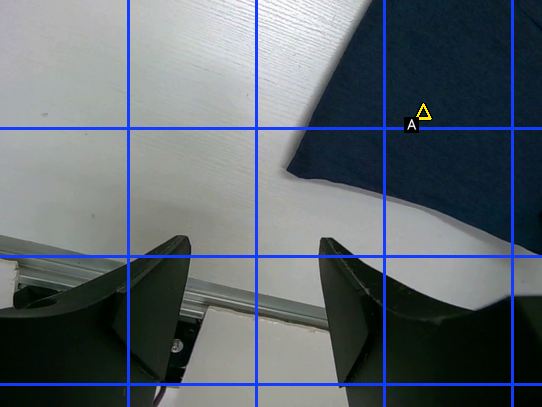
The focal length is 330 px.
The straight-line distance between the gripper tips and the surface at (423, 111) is 27.5 cm.
